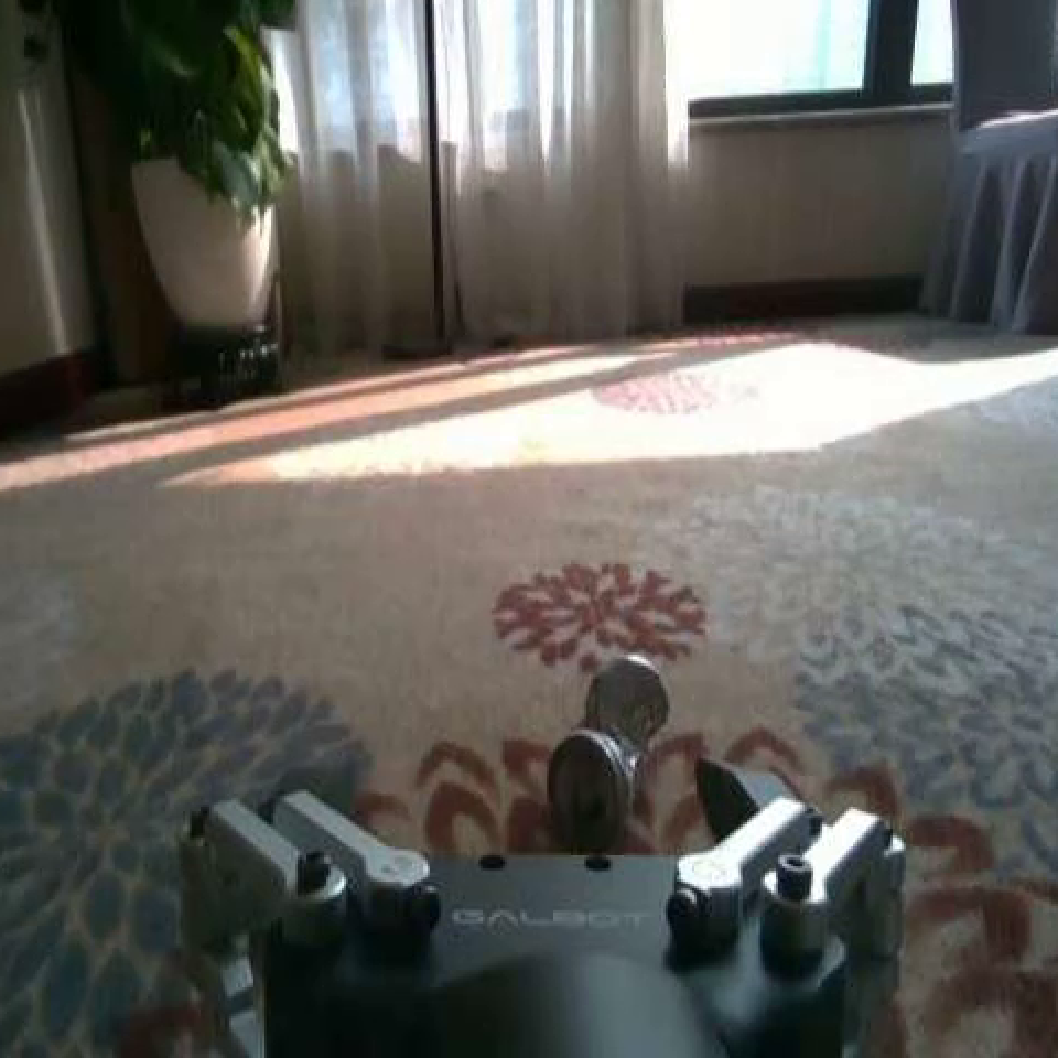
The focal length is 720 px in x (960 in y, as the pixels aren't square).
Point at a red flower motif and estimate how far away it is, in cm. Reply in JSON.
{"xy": [587, 616], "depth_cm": 69.9}
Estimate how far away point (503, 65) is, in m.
2.138
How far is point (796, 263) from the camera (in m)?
2.315
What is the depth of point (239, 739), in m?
0.563
